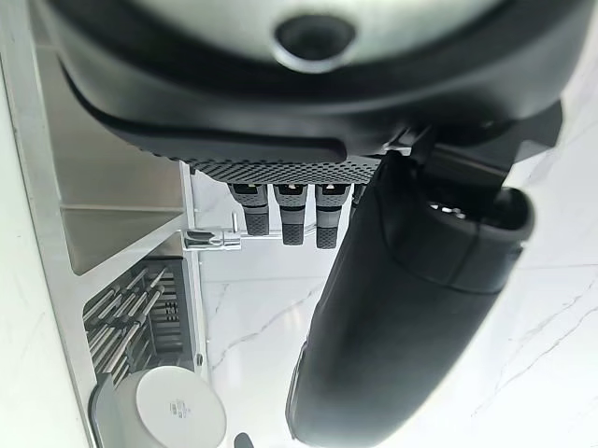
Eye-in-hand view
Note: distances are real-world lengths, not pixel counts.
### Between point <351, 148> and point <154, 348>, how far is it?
roughly 56.1 centimeters

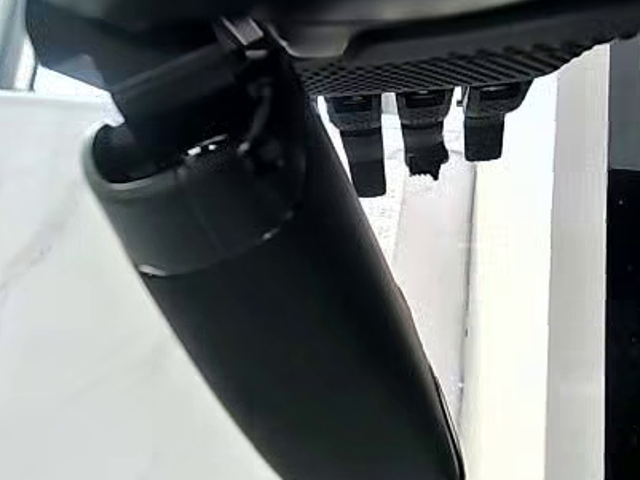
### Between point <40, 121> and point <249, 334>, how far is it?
roughly 89.8 centimeters

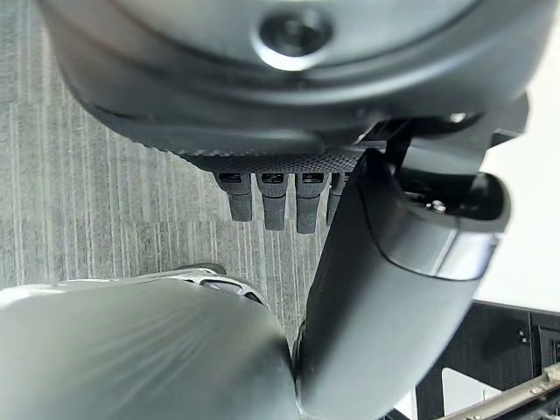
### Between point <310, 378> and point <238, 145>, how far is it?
roughly 7.3 centimeters

